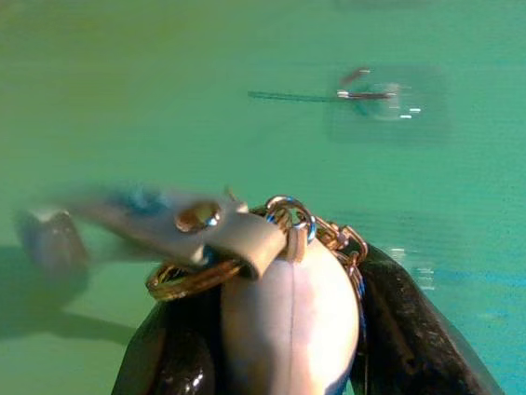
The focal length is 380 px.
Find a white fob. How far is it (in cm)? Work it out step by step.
Position in the image: (291, 320)
Opposite edges: (224, 349), (358, 334)
Span in the image = sqrt((358 - 224)^2 + (349 - 334)^2) = 135 px
Real span ≈ 2.4 cm
Depth = focal length * real span / span in the image = 380 * 2.4 / 135 = 6.8 cm
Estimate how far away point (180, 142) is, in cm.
21.6
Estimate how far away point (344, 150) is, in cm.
19.4
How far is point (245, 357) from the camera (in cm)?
6.4
